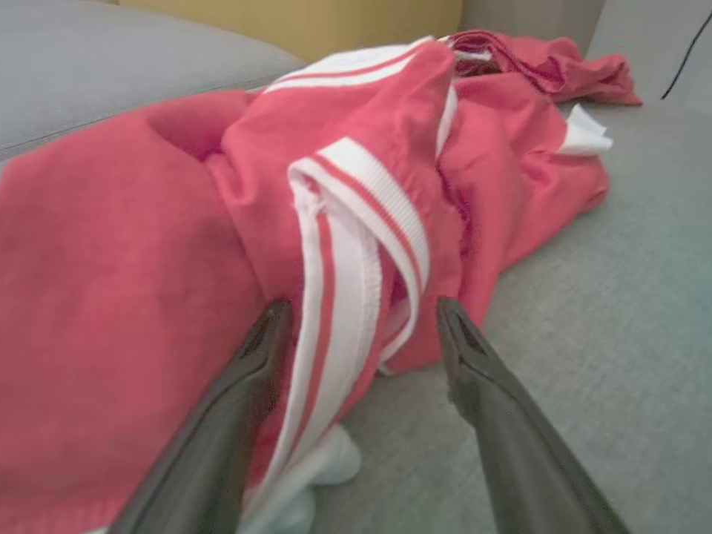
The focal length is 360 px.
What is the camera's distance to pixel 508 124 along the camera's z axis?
0.199m

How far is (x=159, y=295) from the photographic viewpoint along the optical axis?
80 mm

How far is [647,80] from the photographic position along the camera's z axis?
774 mm

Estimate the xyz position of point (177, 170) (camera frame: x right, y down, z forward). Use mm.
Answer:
(-43, -24, 89)

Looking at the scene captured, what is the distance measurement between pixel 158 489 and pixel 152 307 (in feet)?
0.126

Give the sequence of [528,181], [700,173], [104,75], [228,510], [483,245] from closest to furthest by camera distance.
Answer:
[228,510] < [483,245] < [528,181] < [700,173] < [104,75]

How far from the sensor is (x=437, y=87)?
0.414ft

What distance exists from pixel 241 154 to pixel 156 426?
0.231ft

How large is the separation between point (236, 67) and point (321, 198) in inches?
21.49

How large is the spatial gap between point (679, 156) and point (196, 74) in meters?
0.556

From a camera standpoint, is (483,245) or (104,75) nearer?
(483,245)

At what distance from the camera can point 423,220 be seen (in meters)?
0.103

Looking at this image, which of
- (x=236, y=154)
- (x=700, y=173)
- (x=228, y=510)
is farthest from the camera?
(x=700, y=173)

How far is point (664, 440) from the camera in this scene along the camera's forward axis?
122 millimetres

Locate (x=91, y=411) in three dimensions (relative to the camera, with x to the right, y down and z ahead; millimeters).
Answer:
(-57, 31, 76)

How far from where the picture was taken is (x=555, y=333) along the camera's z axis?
5.76 inches

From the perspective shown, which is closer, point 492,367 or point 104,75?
point 492,367

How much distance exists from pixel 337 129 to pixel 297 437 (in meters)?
0.092

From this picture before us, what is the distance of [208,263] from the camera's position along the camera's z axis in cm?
8.6

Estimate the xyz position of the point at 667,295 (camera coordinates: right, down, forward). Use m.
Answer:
(0.155, 0.014, 0.172)

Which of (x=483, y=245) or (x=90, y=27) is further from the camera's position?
(x=90, y=27)

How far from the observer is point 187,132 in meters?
0.108
